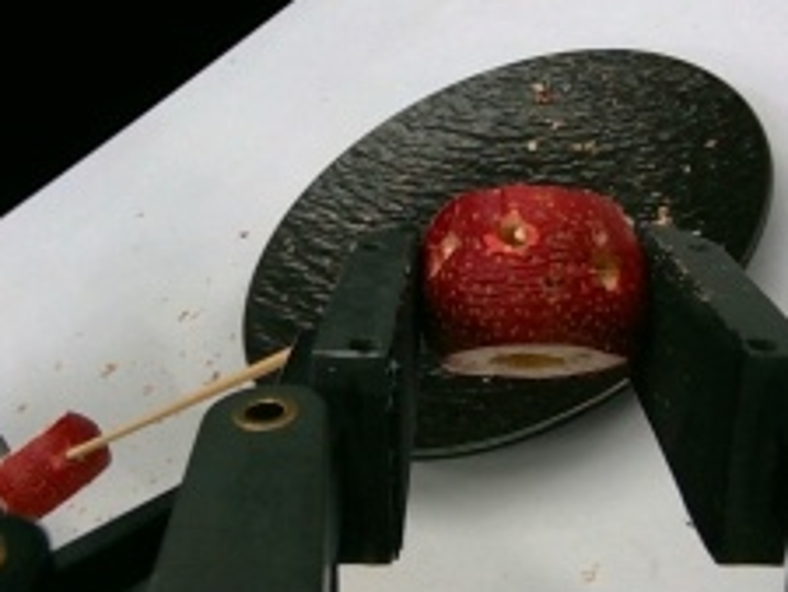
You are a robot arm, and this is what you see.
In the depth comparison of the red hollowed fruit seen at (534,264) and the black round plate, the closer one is the red hollowed fruit.
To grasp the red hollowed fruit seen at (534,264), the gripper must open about 2.6 cm.
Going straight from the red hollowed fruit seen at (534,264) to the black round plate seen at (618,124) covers 23.6 cm.
